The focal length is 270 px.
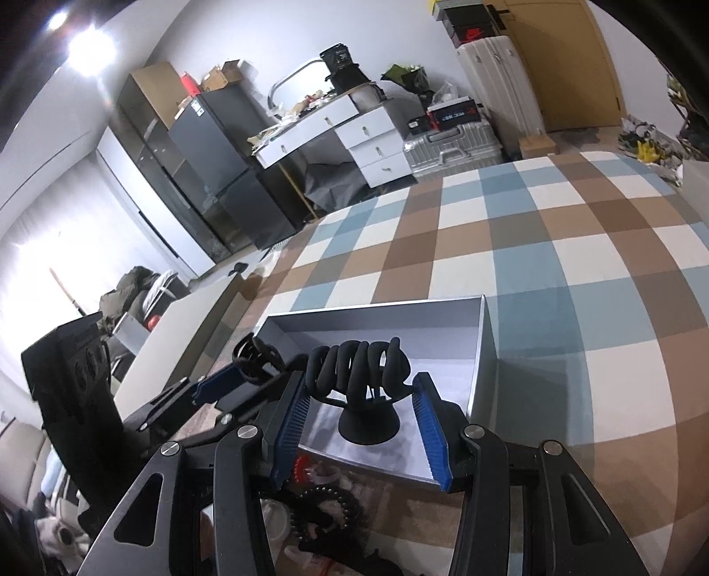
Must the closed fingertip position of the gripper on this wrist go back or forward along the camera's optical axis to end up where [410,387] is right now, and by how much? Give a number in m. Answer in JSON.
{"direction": "back", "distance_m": 0.024}

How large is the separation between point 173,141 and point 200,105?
60.4 centimetres

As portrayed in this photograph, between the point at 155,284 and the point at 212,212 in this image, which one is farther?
the point at 212,212

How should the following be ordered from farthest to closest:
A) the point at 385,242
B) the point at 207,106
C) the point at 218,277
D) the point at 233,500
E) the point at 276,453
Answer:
the point at 218,277 > the point at 207,106 > the point at 385,242 > the point at 276,453 > the point at 233,500

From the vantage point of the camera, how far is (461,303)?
0.14m

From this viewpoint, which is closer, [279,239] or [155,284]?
[155,284]

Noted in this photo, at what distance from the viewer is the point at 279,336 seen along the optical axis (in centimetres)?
23.5

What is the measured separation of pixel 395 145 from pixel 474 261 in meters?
1.47

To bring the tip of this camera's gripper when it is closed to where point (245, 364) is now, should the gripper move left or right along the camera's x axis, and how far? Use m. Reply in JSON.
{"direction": "left", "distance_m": 0.075}

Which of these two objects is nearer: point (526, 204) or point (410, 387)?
point (410, 387)

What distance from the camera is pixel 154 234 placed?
8.101 ft

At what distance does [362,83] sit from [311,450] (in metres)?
1.75

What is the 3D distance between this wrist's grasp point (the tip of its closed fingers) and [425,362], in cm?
8.1

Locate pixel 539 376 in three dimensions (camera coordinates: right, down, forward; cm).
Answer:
(11.5, 4.5, 14.6)

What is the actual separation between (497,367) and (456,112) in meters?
1.29

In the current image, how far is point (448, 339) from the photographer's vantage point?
0.555 feet

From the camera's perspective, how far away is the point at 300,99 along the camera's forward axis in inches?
60.42

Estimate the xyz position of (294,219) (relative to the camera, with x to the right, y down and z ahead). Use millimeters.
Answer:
(-536, -691, 2013)

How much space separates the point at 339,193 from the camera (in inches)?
69.47

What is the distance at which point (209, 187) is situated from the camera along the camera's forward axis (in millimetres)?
1833

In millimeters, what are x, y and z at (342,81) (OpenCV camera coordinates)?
(-117, -1307, 1172)

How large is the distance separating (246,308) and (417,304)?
37.0 cm

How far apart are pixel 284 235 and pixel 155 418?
214.3cm

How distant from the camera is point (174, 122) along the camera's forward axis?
1.36 metres

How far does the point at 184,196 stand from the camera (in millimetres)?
2051

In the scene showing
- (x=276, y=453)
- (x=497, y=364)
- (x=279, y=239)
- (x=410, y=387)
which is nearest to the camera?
(x=276, y=453)

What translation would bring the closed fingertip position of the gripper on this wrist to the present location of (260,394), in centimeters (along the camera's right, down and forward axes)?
(-5.8, 1.1, 1.0)
